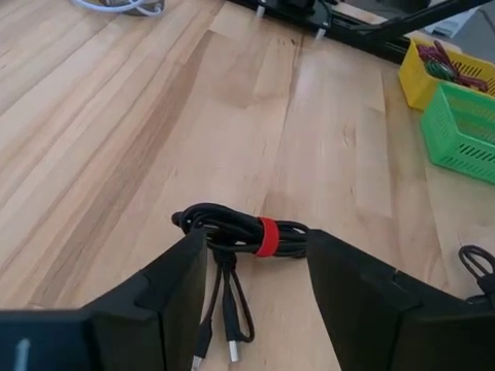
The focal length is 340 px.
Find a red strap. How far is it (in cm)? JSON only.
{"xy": [266, 250], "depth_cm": 25.5}
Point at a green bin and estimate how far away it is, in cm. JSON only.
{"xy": [487, 129], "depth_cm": 47.0}
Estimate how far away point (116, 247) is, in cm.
25.4
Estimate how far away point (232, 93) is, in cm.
40.7
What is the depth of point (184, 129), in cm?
34.9
